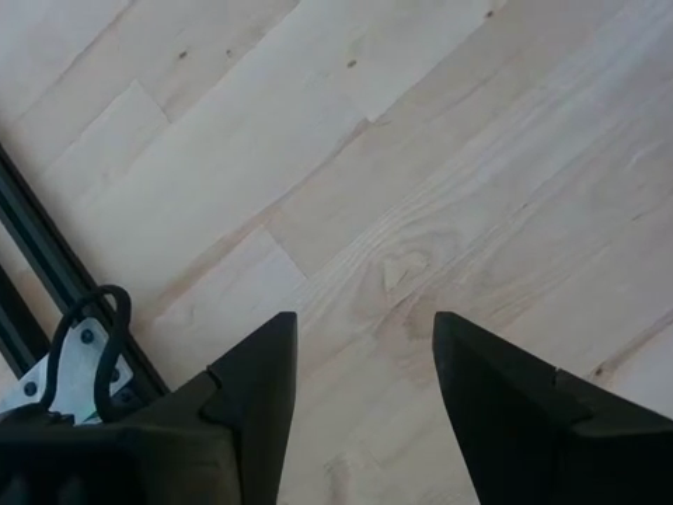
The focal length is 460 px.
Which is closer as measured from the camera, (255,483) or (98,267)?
(255,483)

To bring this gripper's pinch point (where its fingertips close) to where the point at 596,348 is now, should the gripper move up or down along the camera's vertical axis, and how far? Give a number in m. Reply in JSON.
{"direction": "down", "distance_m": 0.031}

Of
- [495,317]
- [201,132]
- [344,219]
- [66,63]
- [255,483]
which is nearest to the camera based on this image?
[255,483]

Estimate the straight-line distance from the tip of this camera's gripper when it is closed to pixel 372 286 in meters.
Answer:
0.162

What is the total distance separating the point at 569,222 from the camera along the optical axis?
25.2 cm

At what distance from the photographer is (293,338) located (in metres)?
0.097

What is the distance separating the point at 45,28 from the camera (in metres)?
0.330

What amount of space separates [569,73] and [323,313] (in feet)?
0.644

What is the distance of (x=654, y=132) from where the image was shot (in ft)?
0.807

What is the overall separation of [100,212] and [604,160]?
12.51 inches

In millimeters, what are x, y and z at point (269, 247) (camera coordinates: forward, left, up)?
(285, 42, 3)

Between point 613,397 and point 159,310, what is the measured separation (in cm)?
28.1

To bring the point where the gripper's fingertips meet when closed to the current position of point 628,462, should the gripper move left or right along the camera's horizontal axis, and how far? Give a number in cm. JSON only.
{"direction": "right", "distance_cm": 2.3}

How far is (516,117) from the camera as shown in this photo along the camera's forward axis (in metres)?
0.261

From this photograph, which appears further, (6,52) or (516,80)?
(6,52)

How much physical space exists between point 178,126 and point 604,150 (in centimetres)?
26.0

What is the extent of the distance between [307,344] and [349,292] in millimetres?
41

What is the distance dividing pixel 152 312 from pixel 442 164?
208 millimetres

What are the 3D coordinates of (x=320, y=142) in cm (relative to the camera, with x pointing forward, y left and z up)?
(28.3, 1.0, 6.8)

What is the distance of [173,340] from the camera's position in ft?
0.965

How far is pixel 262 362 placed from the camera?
0.077 meters

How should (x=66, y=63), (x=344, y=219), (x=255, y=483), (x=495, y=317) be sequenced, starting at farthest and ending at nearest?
(x=66, y=63) → (x=344, y=219) → (x=495, y=317) → (x=255, y=483)

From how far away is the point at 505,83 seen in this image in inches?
10.36

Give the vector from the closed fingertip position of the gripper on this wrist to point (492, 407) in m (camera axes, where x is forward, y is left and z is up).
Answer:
(-0.033, -0.018, -0.006)

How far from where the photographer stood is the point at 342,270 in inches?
10.82

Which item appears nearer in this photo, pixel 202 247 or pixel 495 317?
pixel 495 317

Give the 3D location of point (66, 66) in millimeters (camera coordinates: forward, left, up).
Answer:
(324, 196, 135)
